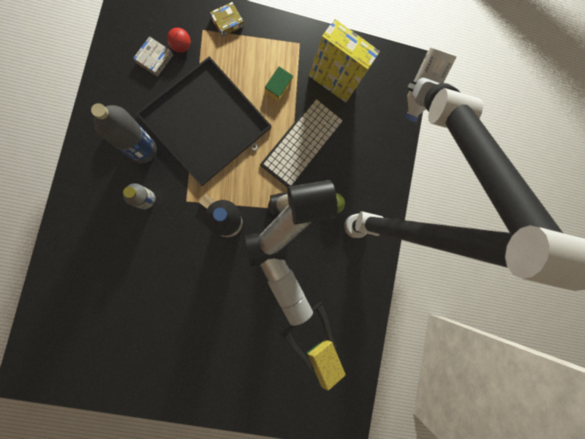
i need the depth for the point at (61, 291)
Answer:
100.8 centimetres
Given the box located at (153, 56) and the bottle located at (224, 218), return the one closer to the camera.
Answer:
The bottle
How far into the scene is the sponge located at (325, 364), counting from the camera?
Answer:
77.1 centimetres
